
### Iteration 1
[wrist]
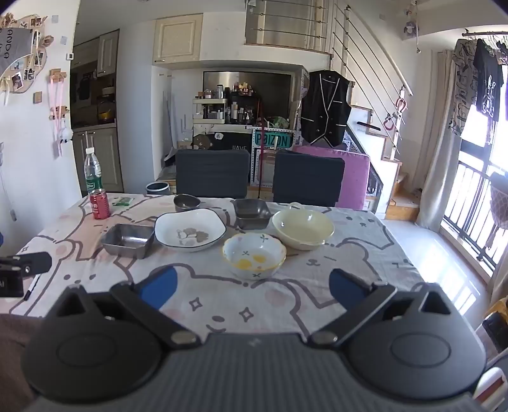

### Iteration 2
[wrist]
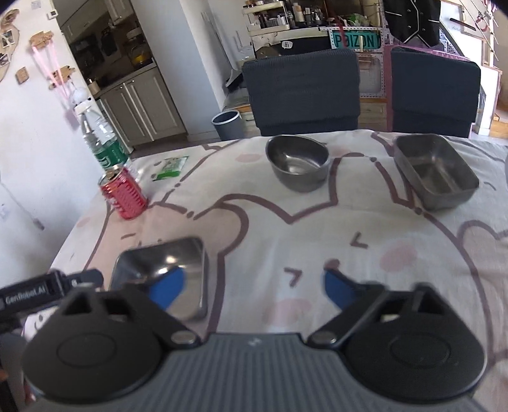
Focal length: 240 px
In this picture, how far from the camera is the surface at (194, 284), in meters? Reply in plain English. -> Roughly 0.279 m.
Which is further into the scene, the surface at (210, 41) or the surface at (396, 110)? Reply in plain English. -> I think the surface at (210, 41).
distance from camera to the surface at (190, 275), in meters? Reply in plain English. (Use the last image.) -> Looks like 0.290 m.
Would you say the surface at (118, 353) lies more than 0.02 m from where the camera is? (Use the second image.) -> Yes
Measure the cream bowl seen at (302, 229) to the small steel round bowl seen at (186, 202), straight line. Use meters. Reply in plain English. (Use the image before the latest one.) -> They're about 0.387 m apart.
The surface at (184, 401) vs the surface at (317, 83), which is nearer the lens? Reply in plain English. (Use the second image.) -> Looks like the surface at (184, 401).
